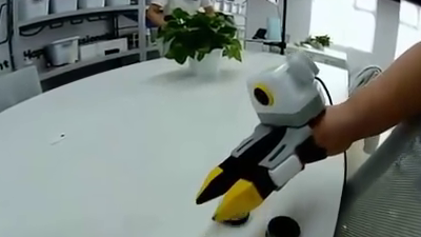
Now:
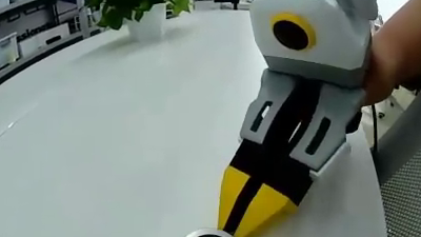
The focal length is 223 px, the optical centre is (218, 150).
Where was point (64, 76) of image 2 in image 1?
[136, 94]
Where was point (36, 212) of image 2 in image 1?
[129, 178]
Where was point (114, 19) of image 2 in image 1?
[179, 54]
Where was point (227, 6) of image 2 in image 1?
[275, 50]
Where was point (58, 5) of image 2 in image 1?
[119, 19]
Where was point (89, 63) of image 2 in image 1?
[157, 88]
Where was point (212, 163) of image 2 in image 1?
hidden
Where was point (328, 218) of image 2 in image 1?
[299, 207]
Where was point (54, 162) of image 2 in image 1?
[141, 153]
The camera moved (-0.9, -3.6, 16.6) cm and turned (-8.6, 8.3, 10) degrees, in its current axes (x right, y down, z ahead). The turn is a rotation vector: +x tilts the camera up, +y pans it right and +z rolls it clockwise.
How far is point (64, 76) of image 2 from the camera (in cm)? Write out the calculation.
In image 1: (136, 94)
Lens distortion: too large to triangulate
Depth by eye ≈ 46.9 cm
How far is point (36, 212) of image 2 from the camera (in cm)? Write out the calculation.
In image 1: (129, 178)
Lens distortion: too large to triangulate
Depth by eye ≈ 15.8 cm
